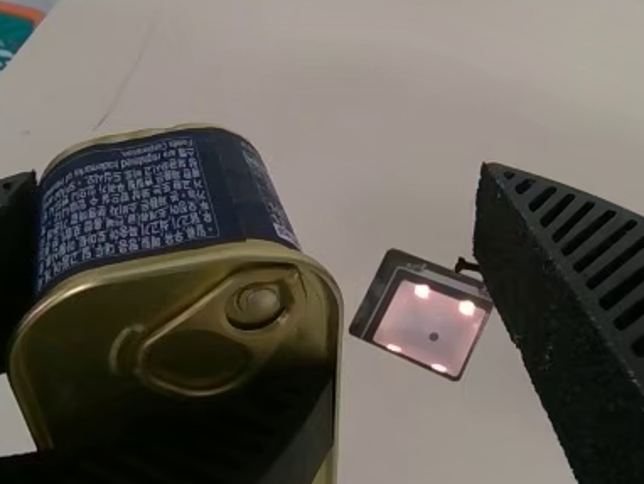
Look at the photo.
From this vantage point, how far off is pixel [187, 312]? I need it in m. Number only.
=> 0.108
Is pixel [91, 159] further back in the scene than pixel [533, 221]? True or false?
=> true
When you look at this photo, can you tell me which of the two, pixel [105, 412] or pixel [381, 395], is positioned farther away from the camera that took it?
=> pixel [381, 395]
